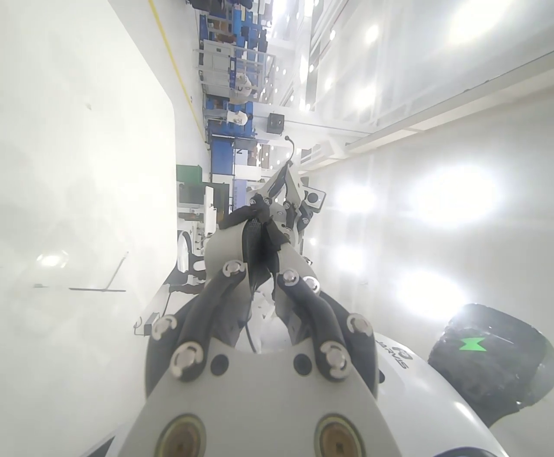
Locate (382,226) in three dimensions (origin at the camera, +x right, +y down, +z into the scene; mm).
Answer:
(2347, -19, 3907)

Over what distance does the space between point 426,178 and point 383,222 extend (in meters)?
1.014

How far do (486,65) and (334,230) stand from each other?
351.1 cm

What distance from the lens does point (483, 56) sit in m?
2.681

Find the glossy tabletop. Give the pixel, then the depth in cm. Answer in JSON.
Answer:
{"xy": [87, 181], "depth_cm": 27.7}

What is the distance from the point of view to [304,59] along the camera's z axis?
16.645 ft

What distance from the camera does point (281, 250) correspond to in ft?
0.363

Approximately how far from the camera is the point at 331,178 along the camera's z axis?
202.42 inches

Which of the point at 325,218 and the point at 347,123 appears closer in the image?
the point at 347,123

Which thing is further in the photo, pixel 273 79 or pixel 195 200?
pixel 273 79

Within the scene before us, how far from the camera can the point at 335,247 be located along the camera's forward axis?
494.4 cm

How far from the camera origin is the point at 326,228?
5.262 metres

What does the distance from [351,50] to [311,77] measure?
1045 mm

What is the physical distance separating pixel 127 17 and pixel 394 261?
480.0 cm

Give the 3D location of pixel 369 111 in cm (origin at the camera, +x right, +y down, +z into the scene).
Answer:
(224.4, -252.0, 419.3)

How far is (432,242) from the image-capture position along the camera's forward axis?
3195mm

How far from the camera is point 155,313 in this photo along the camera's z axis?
2.365 metres

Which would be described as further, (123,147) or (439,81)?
(439,81)
